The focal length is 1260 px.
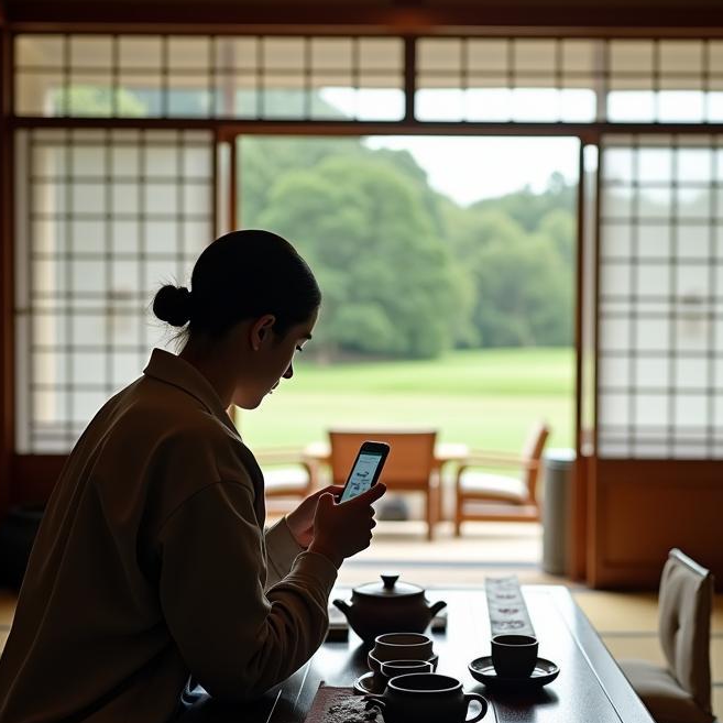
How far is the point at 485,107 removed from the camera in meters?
12.3

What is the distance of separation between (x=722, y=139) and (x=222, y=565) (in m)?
4.78

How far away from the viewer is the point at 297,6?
572 centimetres

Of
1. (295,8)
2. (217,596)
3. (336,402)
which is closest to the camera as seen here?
(217,596)

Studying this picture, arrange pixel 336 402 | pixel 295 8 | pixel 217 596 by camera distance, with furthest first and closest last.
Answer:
pixel 336 402 → pixel 295 8 → pixel 217 596

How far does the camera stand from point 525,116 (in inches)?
231

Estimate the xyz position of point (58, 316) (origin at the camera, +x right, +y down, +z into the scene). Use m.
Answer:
(-1.44, -0.21, 6.08)

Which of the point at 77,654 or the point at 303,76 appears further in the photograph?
the point at 303,76

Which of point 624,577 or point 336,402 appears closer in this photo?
point 624,577

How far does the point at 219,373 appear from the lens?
74.0 inches

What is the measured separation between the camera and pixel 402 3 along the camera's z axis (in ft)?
18.7

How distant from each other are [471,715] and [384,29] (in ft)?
14.3

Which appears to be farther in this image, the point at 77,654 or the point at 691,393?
the point at 691,393

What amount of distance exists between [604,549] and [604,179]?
5.64 ft

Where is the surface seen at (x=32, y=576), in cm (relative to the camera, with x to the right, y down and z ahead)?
(-47, 30, 180)

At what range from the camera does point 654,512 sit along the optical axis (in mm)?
5765

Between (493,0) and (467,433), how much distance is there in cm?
1050

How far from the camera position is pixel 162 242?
19.8 ft

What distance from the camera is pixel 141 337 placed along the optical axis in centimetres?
605

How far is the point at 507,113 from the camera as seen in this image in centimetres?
608

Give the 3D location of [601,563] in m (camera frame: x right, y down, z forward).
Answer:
(1.11, 0.93, 5.76)

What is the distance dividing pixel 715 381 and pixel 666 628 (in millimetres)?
2638

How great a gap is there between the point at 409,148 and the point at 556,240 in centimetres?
253
